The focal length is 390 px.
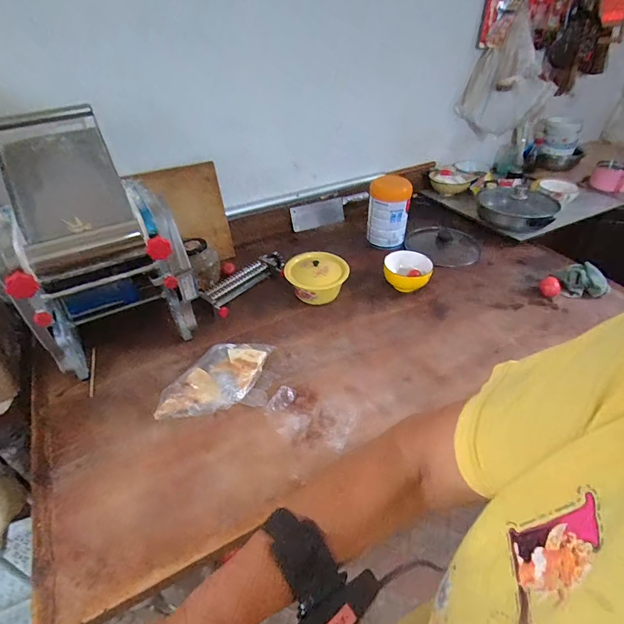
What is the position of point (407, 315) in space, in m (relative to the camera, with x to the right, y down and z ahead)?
(0.256, 0.009, 1.048)

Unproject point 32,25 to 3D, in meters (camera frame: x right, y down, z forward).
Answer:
(-0.637, -0.652, 0.893)

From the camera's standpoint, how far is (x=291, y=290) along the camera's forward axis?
1113mm

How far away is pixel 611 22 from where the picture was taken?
1345mm

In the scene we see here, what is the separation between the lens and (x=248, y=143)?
124.4cm

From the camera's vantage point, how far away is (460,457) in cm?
28.6

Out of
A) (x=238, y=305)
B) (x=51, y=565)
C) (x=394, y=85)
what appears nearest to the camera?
(x=51, y=565)

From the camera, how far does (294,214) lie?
1345 mm

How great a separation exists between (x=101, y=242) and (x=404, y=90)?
3.221 ft

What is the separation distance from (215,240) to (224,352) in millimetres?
462

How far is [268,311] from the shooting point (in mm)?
1067

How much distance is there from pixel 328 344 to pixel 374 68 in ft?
2.60

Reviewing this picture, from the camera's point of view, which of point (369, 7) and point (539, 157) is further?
point (539, 157)

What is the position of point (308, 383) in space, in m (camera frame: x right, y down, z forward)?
(-0.009, 0.158, 0.870)

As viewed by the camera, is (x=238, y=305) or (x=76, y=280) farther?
(x=238, y=305)

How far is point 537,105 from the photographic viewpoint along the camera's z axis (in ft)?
4.62

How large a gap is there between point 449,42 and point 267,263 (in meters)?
0.74

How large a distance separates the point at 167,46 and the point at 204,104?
0.18m

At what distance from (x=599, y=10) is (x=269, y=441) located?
169.2 centimetres

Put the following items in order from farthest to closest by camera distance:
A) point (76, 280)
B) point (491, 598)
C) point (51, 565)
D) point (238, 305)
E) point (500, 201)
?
1. point (500, 201)
2. point (238, 305)
3. point (76, 280)
4. point (51, 565)
5. point (491, 598)

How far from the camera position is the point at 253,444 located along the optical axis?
2.546ft

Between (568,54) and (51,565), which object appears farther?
(568,54)

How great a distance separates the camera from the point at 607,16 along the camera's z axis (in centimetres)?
131.0
